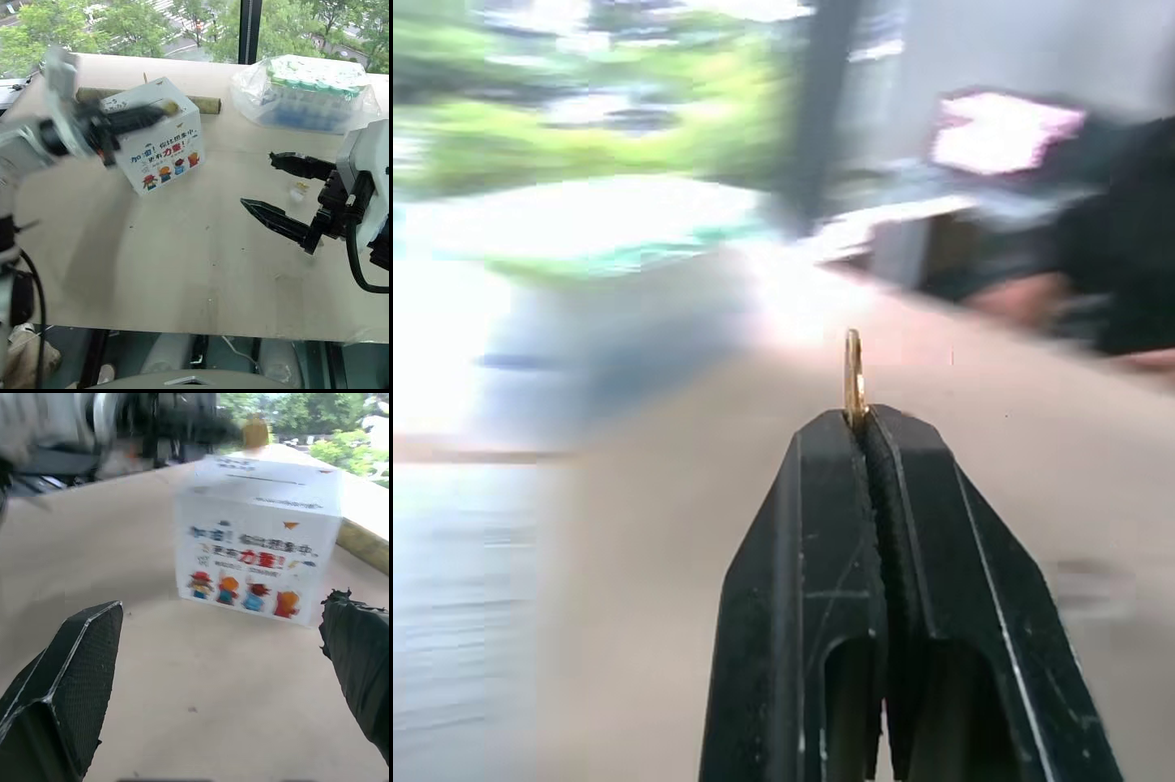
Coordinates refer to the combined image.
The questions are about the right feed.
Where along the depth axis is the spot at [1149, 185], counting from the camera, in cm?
about 92.2 centimetres
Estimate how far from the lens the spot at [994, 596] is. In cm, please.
about 6.0 centimetres
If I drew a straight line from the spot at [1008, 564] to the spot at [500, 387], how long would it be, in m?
about 0.354 metres
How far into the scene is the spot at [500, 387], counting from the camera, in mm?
about 367 millimetres
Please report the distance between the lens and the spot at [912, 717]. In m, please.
about 0.061 metres
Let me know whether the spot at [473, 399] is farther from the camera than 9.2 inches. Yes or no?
yes
